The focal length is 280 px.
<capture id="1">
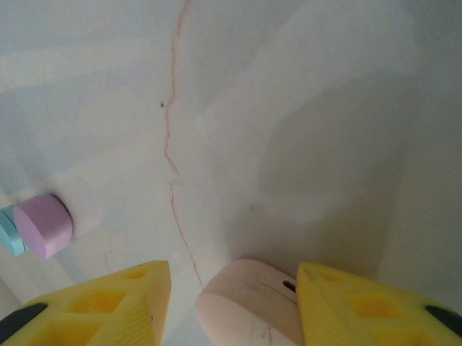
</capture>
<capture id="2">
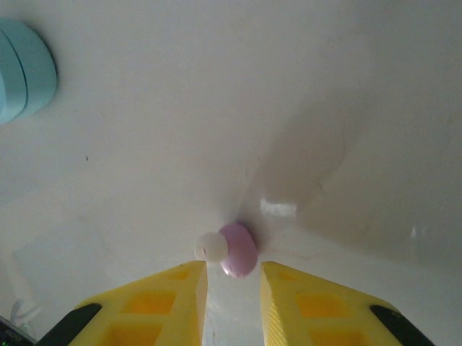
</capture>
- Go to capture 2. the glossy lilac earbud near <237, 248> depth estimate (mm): 105
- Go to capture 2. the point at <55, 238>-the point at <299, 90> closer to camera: point at <299, 90>
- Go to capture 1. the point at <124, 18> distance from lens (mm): 96
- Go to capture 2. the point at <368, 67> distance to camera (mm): 71
